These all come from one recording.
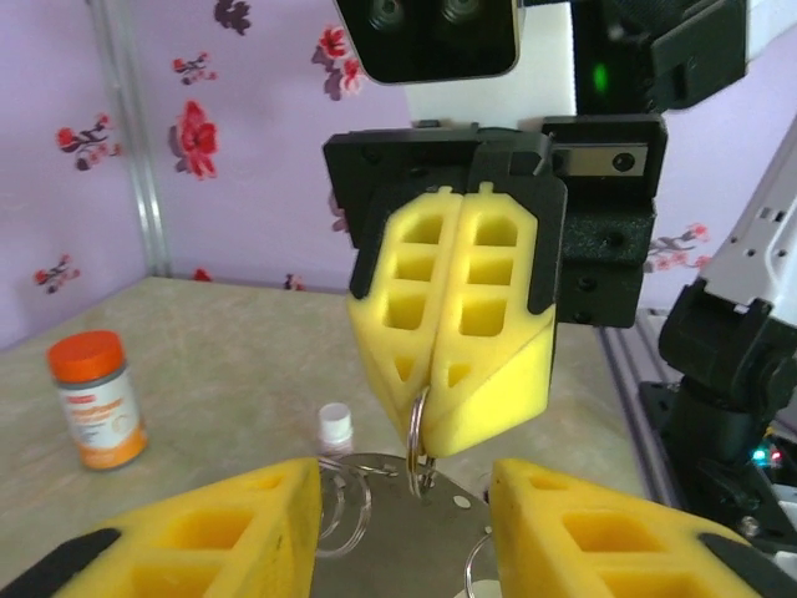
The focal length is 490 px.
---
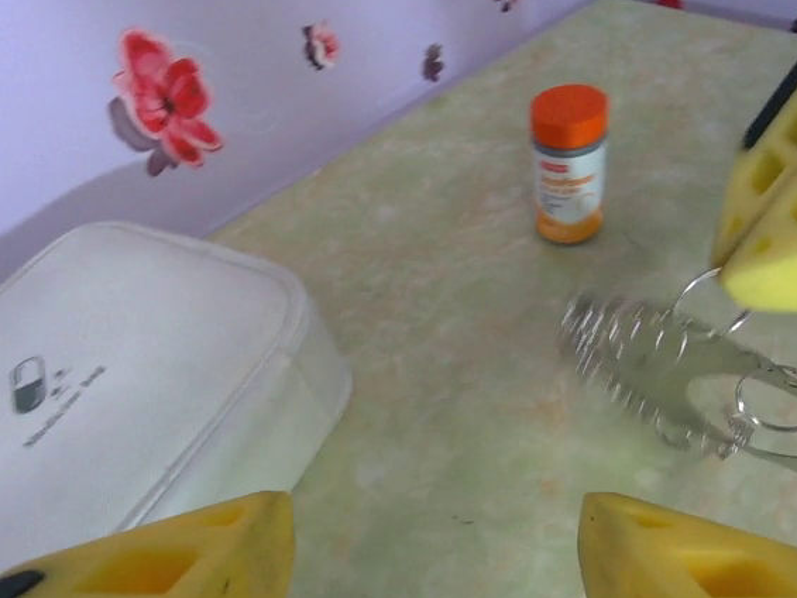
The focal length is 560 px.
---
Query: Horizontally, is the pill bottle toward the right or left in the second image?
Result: Right
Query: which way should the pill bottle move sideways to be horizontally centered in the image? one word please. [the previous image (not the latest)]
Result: Right
